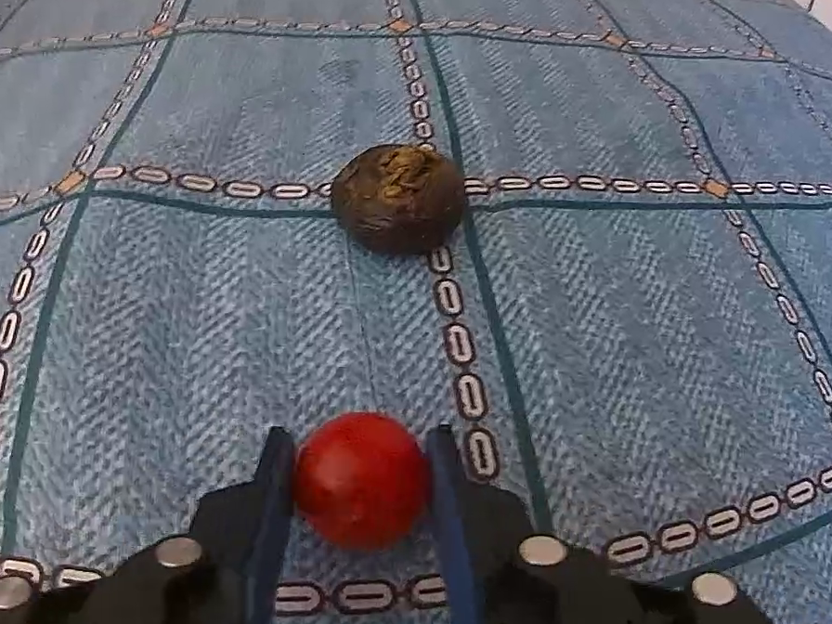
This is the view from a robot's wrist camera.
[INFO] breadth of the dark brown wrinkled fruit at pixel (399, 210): 4.1 cm.
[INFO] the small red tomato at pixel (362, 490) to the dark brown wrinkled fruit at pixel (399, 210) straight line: 8.4 cm.
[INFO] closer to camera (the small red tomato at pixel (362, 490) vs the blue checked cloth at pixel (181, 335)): The small red tomato.
